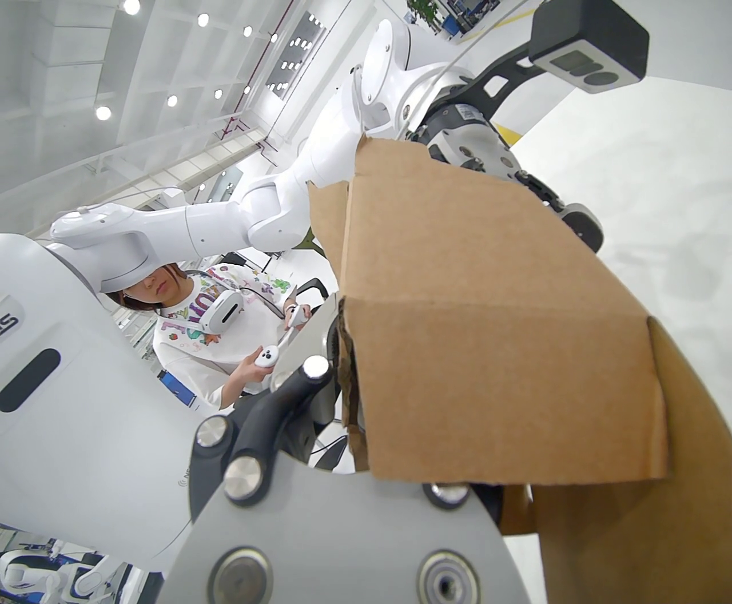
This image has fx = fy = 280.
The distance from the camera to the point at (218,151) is 214.1 in.
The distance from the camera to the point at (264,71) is 204.0 in.
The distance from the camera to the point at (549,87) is 53.5 in.
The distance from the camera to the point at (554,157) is 15.3 in.
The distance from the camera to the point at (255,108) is 223.6 in.
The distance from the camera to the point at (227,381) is 32.1 in.
